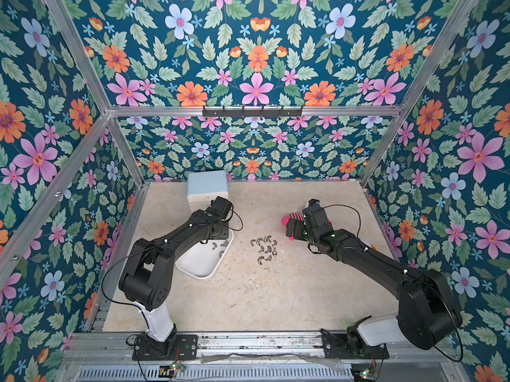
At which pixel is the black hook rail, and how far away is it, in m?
(282, 112), 0.934 m
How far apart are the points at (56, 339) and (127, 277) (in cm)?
47.4
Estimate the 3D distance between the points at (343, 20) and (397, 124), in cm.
49.9
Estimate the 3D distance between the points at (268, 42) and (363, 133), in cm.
57.9
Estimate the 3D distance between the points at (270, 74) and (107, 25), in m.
0.55
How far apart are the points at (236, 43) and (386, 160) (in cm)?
82.8
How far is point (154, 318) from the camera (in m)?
0.56
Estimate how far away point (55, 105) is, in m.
0.71
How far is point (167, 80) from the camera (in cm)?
86.4
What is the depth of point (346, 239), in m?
0.62
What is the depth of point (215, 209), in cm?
75.1
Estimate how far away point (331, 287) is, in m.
0.88
